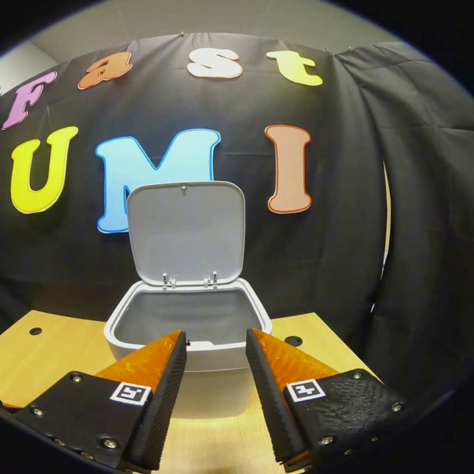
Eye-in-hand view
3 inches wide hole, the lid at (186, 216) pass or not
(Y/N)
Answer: N
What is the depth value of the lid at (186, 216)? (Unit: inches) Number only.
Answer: 12.8
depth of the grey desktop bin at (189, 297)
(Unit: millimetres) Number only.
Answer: 369
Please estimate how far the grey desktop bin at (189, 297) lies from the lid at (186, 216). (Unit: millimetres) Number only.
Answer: 165
